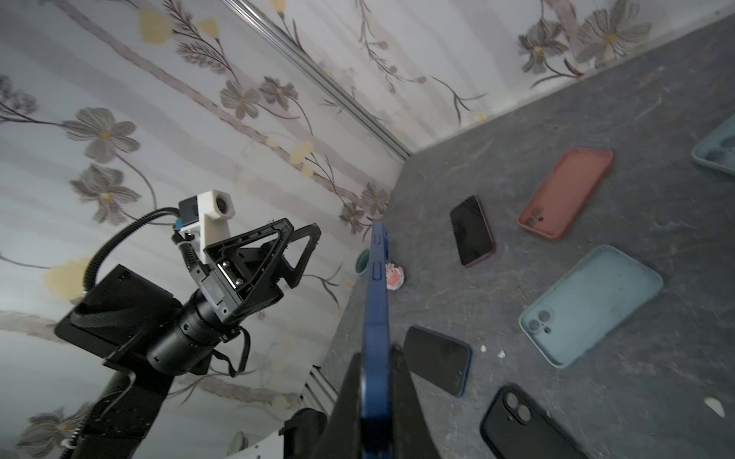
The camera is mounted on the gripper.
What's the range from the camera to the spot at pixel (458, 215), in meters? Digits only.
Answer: 0.573
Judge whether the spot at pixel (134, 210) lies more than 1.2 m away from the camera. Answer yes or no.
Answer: no
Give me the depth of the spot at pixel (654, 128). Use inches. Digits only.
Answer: 14.2
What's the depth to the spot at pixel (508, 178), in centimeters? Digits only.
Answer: 52.5
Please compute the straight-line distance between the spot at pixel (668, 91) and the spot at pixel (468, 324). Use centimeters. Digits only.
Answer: 43.1
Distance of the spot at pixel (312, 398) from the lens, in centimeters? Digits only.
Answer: 68.1
